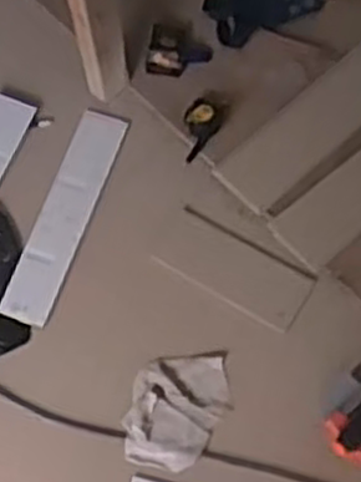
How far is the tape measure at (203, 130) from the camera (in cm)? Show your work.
Endpoints: (224, 114), (185, 160)
Physical size ≈ 10.3 cm
Apparent size = sqrt((224 - 185)^2 + (160 - 114)^2) = 60 px
Focal length ≈ 910 px
Depth = focal length * physical size / apparent size = 910 * 10.3 / 60 = 156.2 cm
